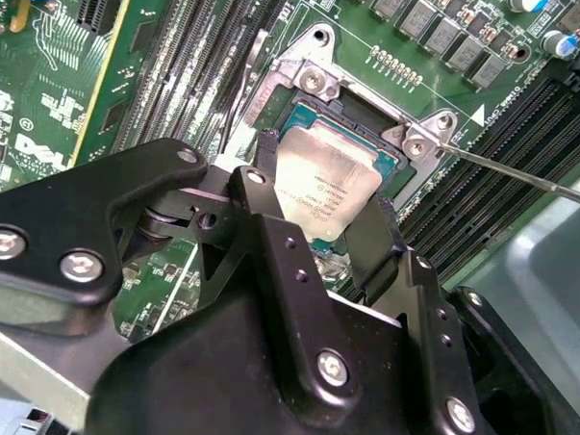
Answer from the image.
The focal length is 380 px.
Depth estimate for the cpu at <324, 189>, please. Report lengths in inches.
5.8 inches
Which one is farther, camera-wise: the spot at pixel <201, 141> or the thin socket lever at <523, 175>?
The spot at pixel <201, 141>
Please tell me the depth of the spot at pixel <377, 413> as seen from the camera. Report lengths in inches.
2.6 inches
